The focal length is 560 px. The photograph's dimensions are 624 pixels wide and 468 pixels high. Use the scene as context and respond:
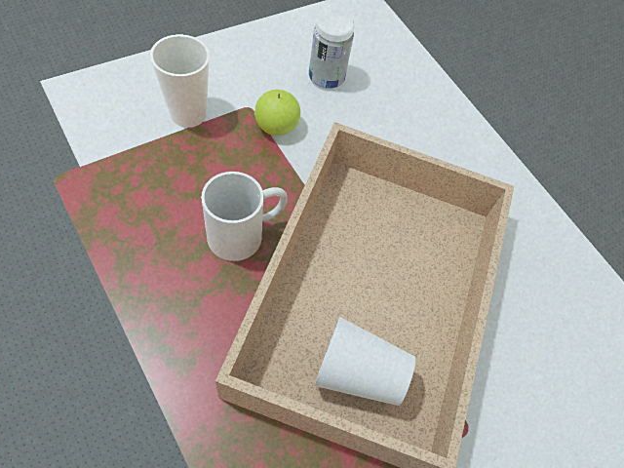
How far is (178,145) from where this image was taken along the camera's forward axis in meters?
0.811

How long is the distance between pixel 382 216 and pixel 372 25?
1.293 ft

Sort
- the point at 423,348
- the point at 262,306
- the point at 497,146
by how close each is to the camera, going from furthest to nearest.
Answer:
the point at 497,146
the point at 423,348
the point at 262,306

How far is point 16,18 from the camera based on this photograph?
204.1 cm

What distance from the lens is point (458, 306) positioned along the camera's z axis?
0.727 m

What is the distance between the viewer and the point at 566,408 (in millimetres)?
677

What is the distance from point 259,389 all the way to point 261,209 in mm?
210

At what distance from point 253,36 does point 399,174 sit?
35.9 centimetres

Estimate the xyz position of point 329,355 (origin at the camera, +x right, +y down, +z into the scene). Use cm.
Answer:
(1.8, 13.0, 59.8)

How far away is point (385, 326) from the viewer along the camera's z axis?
2.309ft

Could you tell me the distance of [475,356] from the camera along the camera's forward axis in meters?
0.620

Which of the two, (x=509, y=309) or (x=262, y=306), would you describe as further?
(x=509, y=309)

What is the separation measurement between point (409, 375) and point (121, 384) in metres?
1.068

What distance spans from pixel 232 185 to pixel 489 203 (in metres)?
0.356

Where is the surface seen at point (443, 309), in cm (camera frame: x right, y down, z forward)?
(17.1, 9.9, 72.3)

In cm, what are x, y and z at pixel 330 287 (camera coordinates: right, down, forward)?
(2.3, 6.9, 72.3)

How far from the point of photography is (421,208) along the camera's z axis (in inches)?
31.37

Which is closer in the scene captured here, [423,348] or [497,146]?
[423,348]

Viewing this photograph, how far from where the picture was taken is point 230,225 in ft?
2.136

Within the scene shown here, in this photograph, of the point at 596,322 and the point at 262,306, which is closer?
the point at 262,306

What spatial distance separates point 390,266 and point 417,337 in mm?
103

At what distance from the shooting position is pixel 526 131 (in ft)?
6.658

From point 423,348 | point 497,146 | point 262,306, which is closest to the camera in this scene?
point 262,306
